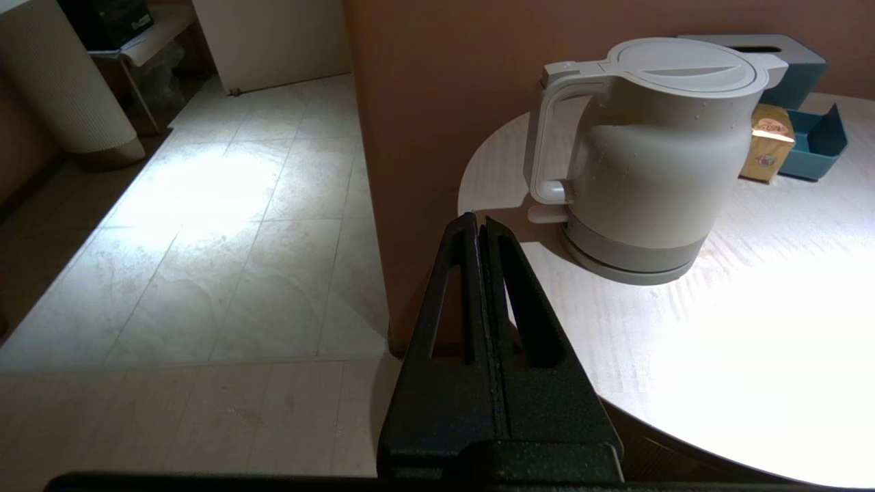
| sensor-to-kettle seen at (660,147) distance | 335 mm |
| estimated width of the kettle seen at (660,147) | 174 mm |
